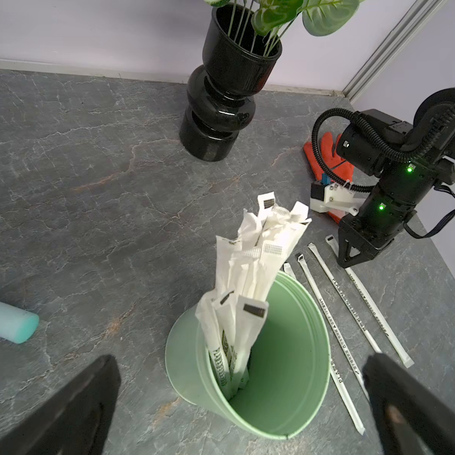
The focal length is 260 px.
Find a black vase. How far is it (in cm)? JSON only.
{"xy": [232, 74], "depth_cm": 29.9}
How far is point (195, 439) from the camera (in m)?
0.272
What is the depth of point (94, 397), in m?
0.081
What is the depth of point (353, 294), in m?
0.440
